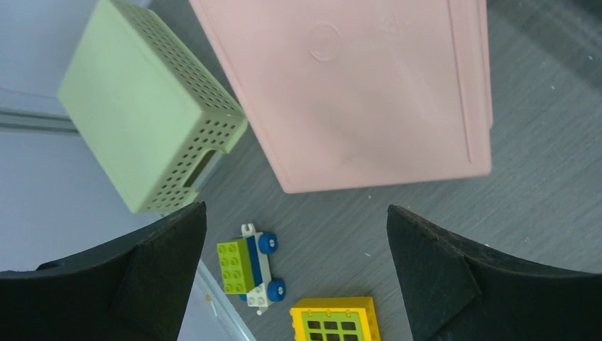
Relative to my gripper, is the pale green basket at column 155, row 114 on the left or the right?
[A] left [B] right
[A]

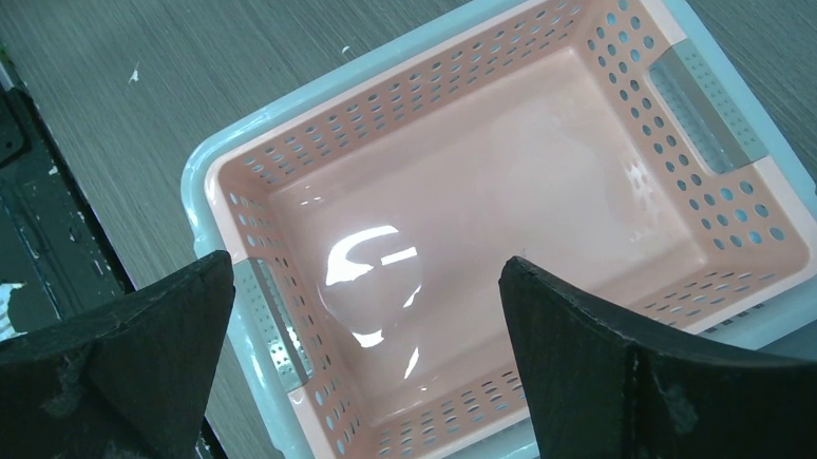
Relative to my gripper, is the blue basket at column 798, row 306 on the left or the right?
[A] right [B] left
[A]

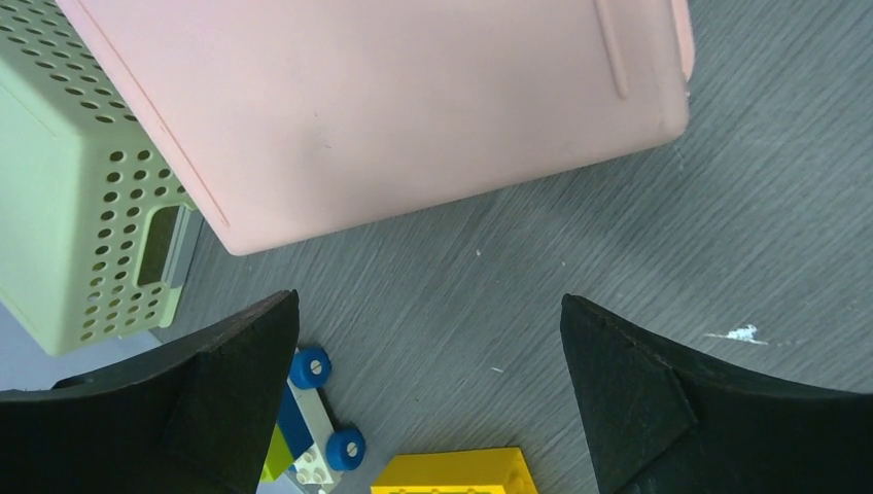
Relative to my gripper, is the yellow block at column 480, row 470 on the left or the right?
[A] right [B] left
[A]

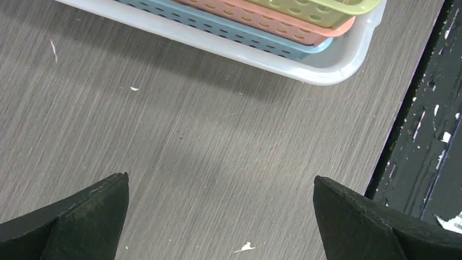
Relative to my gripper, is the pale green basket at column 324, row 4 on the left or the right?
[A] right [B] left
[A]

